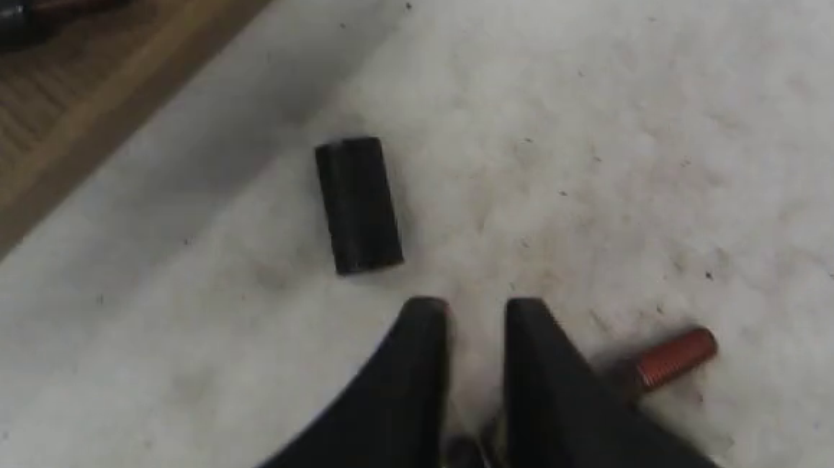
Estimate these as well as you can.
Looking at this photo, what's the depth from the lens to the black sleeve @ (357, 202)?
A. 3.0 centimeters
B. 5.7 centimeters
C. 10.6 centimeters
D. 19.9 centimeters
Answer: D
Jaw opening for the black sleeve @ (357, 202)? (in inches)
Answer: 0.7 inches
